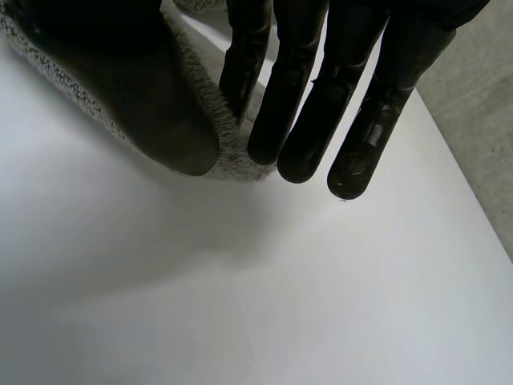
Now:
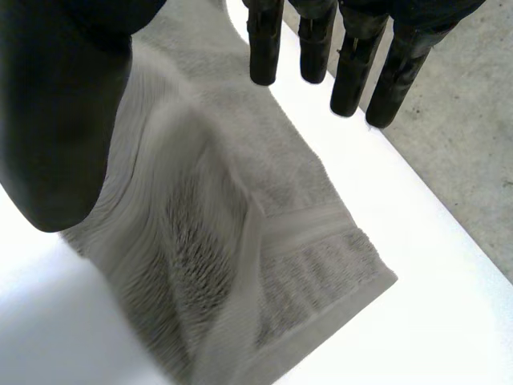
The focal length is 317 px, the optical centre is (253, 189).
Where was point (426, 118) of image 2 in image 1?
out of view
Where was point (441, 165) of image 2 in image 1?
out of view
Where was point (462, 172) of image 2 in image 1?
out of view
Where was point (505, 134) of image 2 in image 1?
out of view
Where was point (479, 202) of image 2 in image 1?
out of view
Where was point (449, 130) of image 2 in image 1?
out of view
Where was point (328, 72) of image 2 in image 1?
[434, 123]
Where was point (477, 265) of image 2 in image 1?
out of view
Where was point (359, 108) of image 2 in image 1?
[462, 175]
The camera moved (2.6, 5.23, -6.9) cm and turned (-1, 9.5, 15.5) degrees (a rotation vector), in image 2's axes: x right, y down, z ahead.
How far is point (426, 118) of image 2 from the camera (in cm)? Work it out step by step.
Same point in image 1: out of view, so can't triangulate
Estimated depth ≈ 60.5 cm
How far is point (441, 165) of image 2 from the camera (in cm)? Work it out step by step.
Same point in image 1: out of view, so can't triangulate
Estimated depth ≈ 60.8 cm
